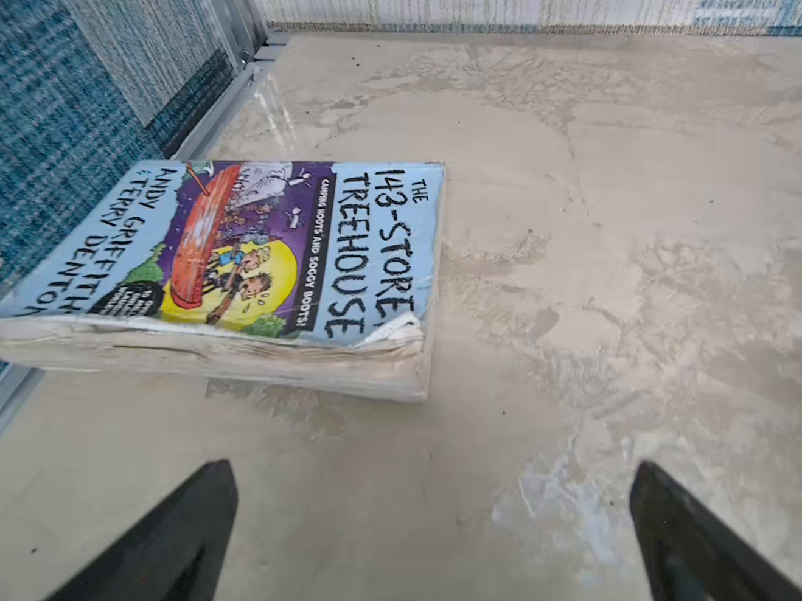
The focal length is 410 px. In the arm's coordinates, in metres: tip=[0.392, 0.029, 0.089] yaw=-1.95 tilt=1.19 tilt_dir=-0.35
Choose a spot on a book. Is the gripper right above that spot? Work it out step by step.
Book: pixel (230, 269)
Spot straight below the gripper: (437, 541)
Error right in the picture ≈ -0.095 m
Error up in the picture ≈ 0.099 m
Picture right, in the arm's axes = (cos(yaw), sin(yaw)) = (cos(-1.95), sin(-1.95)) = (-0.370, -0.929)
Picture up, in the arm's axes = (-sin(yaw), cos(yaw)) = (0.929, -0.370)
Move = error right × picture right + error up × picture up = -0.095 × (-0.370, -0.929) + 0.099 × (0.929, -0.370) = (0.127, 0.052) m
Goal = tip + move = (0.392, 0.029) + (0.127, 0.052) = (0.519, 0.081) m
Distance to move = √(0.127² + 0.052²) = 0.137 m
Lined up (within 0.02 m)? 0.137 ≥ 0.02, so no
